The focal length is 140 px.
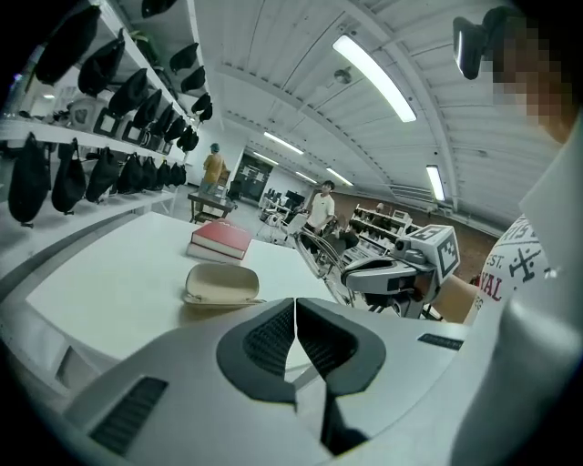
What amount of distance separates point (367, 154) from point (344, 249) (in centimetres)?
238.9

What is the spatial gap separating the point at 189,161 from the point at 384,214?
22.197 feet

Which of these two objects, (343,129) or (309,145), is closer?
(343,129)

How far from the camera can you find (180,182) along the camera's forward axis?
4.239 ft

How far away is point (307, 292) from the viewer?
1.461ft

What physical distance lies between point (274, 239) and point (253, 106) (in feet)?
11.140

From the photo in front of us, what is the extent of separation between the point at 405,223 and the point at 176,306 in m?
4.385

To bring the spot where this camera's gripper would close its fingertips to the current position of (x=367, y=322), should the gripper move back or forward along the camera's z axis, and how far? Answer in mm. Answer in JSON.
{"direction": "back", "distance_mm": 52}

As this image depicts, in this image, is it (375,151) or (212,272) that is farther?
(375,151)

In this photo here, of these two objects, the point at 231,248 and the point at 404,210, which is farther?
the point at 404,210

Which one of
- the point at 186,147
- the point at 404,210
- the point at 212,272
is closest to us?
the point at 212,272

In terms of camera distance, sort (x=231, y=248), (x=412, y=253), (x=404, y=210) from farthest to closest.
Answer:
(x=404, y=210), (x=231, y=248), (x=412, y=253)

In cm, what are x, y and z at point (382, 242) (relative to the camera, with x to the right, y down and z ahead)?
(256.6, 31.4, 352.1)

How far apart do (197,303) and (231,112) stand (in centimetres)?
492.6

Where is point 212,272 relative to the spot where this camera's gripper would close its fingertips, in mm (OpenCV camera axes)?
(-192, 42, 175)

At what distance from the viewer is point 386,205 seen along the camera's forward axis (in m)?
3.871

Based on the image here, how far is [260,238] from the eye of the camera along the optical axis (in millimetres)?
3121

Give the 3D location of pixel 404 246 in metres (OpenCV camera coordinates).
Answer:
(0.186, 0.024, 0.190)

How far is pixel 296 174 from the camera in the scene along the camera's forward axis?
4825 millimetres

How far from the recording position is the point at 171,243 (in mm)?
362

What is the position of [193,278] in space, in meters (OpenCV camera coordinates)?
(-0.209, 0.099, 0.246)

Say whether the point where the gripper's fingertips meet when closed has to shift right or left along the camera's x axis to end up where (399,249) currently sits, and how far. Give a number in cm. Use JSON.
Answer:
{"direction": "right", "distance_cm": 17.6}

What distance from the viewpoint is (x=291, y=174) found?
4.778 m

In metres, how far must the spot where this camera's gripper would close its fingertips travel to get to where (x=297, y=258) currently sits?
0.602

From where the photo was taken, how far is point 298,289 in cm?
44.2

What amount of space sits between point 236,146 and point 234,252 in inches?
208.31

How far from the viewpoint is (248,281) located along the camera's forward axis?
327 millimetres
